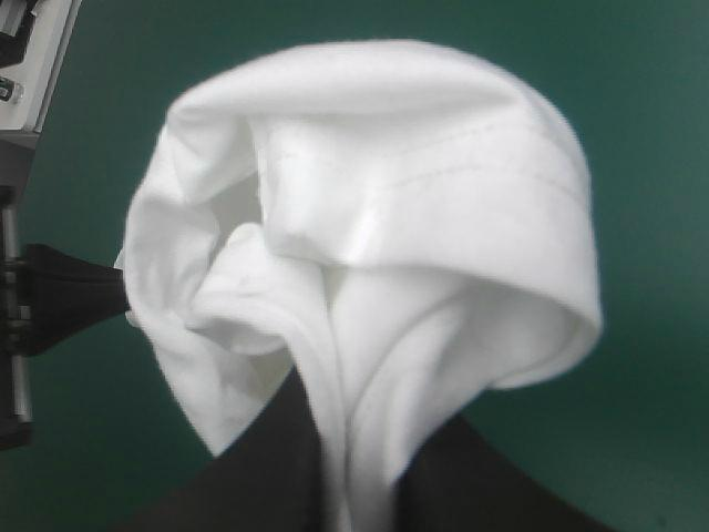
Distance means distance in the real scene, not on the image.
distance from pixel (657,120) to pixel (603,447): 6.7 inches.
pixel (191,456) vs pixel (579,396) farther: Pixel (191,456).
Distance (pixel (524,420), pixel (329,499)): 9.2 inches.
Distance (pixel (578,495), pixel (191,456)): 11.9 inches.
farther one between pixel (524,420) and pixel (329,499): Pixel (524,420).
pixel (578,495) depth (from camera): 10.8 inches.
pixel (657,120) camera depth: 11.4 inches.
